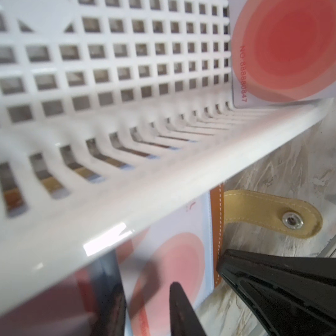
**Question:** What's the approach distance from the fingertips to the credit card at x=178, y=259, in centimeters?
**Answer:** About 1.7 centimeters along the axis.

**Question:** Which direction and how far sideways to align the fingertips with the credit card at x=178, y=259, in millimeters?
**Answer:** Around 17 millimeters to the right.

